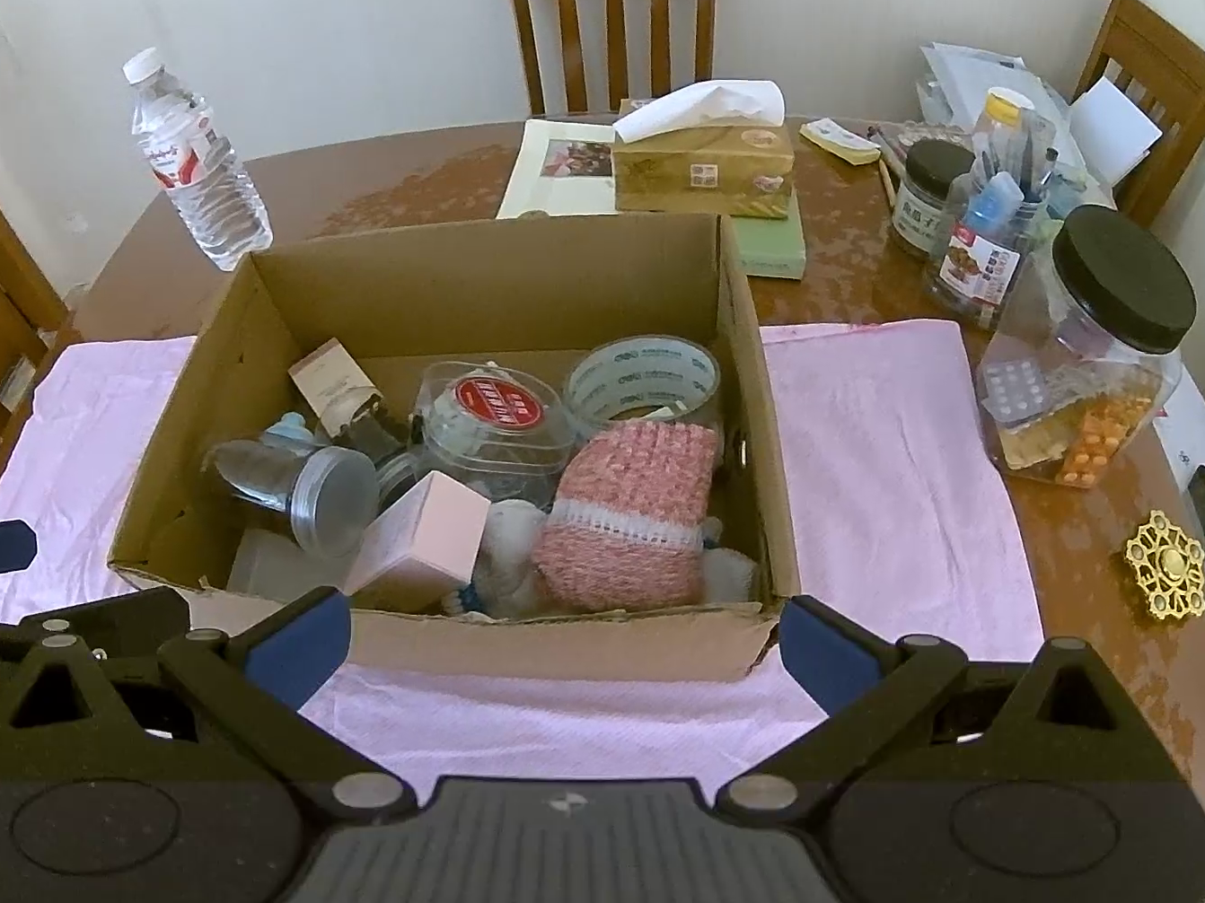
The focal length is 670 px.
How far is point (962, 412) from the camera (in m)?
0.37
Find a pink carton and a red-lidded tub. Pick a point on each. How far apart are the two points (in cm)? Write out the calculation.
Pink carton: pixel (429, 530), depth ≈ 25.1 cm
Red-lidded tub: pixel (496, 409), depth ≈ 32.0 cm
Gap across the image ≈ 5.3 cm
Depth gap = 32.0 − 25.1 = 6.9 cm
Distance = √(gap across the image² + depth gap²) = √(5.3² + 6.9²) = 8.7 cm
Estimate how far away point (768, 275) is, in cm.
45.9
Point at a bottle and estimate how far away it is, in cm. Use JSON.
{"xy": [200, 172], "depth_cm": 45.5}
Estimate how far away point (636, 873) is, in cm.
4.6
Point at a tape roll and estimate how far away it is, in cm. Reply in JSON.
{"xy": [644, 379], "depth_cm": 35.6}
